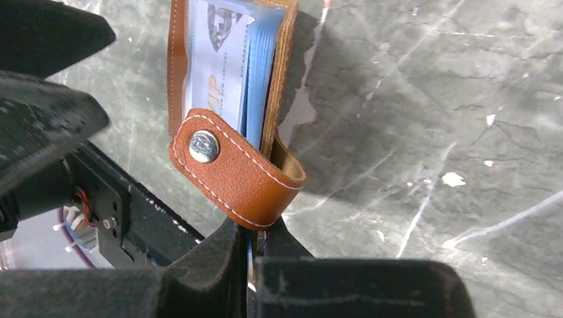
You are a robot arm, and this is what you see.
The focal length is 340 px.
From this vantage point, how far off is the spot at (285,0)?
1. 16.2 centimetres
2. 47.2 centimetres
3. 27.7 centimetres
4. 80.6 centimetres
1
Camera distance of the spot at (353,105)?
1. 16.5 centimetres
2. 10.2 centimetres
1
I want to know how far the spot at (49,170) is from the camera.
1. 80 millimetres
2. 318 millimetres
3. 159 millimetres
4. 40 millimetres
2
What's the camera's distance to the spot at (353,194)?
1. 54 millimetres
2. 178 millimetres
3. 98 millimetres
2
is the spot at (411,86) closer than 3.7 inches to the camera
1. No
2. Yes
1
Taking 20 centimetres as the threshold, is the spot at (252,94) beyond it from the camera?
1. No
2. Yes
1
